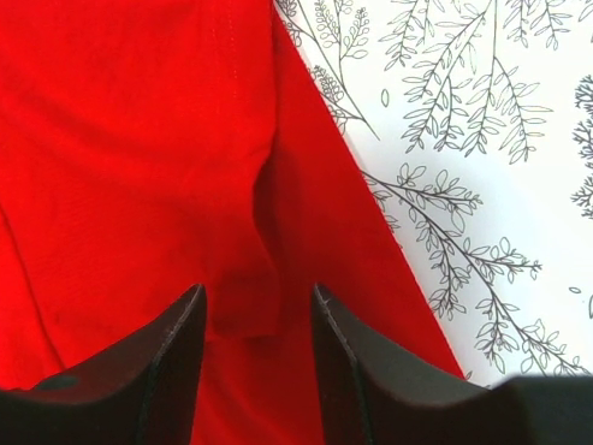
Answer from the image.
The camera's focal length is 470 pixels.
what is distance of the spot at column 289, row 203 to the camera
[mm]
156 mm.
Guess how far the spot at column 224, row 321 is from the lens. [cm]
16.0 cm.
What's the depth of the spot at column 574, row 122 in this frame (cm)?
14.5 cm.
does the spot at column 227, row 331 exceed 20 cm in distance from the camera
Nope.
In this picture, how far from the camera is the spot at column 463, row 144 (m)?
0.152 m.
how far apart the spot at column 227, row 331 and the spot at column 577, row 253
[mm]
111 mm.
